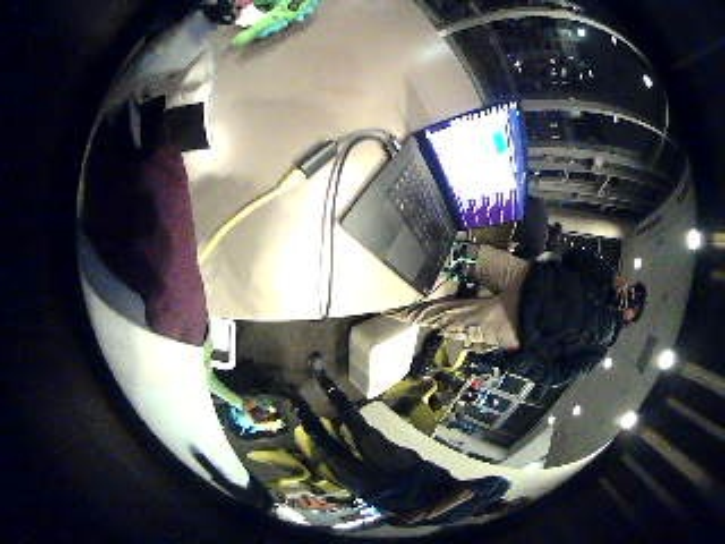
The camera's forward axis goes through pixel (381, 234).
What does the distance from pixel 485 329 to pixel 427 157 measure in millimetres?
668

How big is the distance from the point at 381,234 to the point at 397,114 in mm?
252

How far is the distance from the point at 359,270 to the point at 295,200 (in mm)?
165

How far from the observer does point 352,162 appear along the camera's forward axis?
26.3cm

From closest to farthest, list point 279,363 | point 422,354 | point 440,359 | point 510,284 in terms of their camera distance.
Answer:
point 510,284 → point 279,363 → point 422,354 → point 440,359

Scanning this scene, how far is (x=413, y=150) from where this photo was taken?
0.338m

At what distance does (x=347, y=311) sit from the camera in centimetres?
29.2

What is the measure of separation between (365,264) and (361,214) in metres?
0.098

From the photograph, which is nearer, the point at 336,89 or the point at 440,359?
the point at 336,89

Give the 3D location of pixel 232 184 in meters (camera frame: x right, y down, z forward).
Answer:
(-0.178, -0.049, 0.151)

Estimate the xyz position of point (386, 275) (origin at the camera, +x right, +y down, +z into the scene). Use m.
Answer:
(0.004, 0.103, 0.355)

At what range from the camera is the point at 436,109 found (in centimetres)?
41.0

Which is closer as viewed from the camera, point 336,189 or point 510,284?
point 336,189

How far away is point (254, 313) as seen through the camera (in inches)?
7.05

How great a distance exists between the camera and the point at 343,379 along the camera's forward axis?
1152 mm

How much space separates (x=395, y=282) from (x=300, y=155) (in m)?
0.317

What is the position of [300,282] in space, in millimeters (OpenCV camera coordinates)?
(-124, 81, 226)

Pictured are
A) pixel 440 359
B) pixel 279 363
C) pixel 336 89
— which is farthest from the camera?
pixel 440 359

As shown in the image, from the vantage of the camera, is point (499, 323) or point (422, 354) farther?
point (422, 354)

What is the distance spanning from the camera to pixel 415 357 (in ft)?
6.373

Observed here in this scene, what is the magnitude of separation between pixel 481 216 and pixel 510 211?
91 mm

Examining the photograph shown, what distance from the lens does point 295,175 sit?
19.4 centimetres

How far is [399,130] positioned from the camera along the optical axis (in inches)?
12.84
